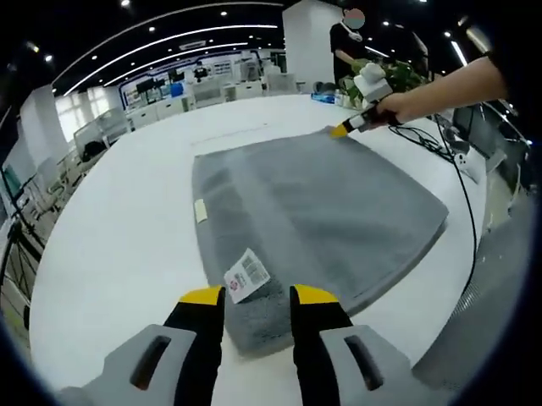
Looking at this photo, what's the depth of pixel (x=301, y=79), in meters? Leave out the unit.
2.820
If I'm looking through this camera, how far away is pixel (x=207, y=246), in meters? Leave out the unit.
0.191
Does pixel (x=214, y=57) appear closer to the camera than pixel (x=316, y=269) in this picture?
Nope
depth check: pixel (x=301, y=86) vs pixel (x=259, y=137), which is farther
pixel (x=301, y=86)
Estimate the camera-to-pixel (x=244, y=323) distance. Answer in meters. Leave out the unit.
0.126
